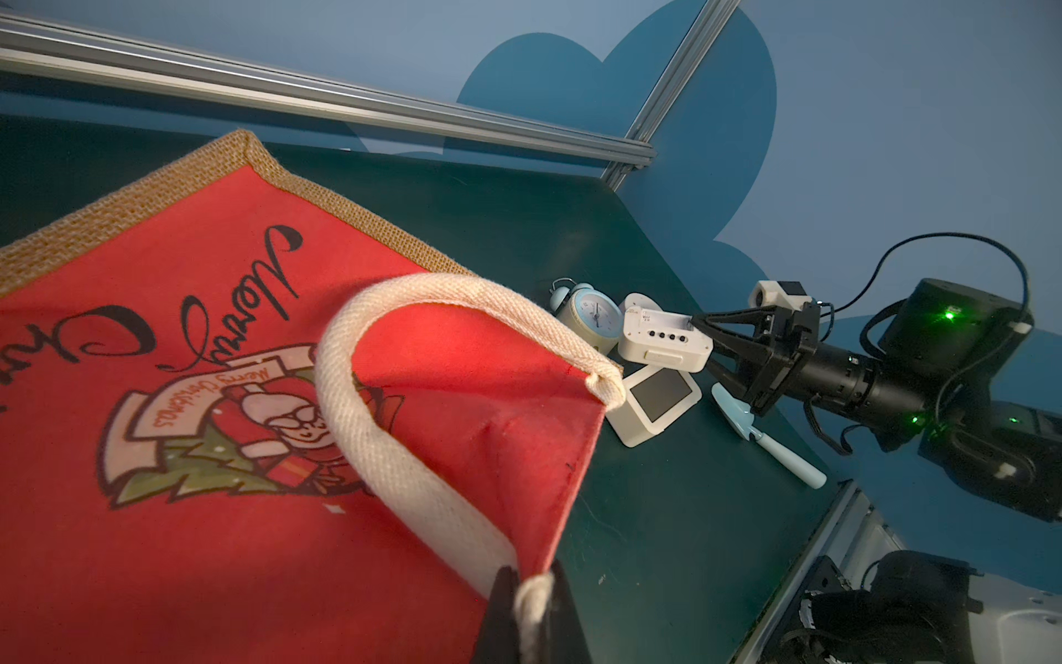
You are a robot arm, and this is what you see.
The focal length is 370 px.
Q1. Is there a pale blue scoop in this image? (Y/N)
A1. Y

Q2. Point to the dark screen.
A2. <656, 397>

